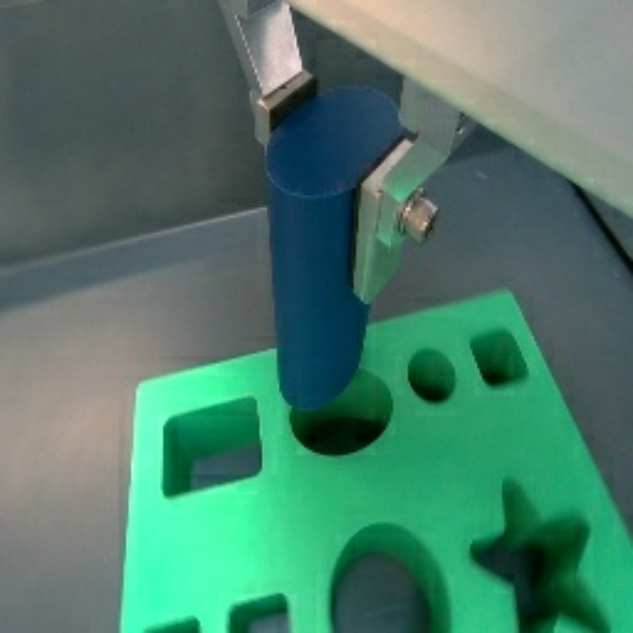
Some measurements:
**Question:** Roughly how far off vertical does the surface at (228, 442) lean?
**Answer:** 2 deg

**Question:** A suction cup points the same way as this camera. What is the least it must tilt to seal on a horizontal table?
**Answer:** 36 deg

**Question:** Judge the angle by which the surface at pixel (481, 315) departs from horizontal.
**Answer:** 1 deg

